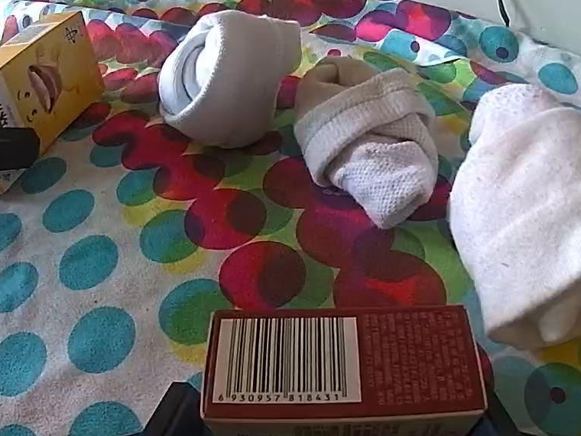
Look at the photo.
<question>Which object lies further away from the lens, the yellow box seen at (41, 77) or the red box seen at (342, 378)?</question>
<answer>yellow box</answer>
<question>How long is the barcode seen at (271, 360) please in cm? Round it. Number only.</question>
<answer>3</answer>
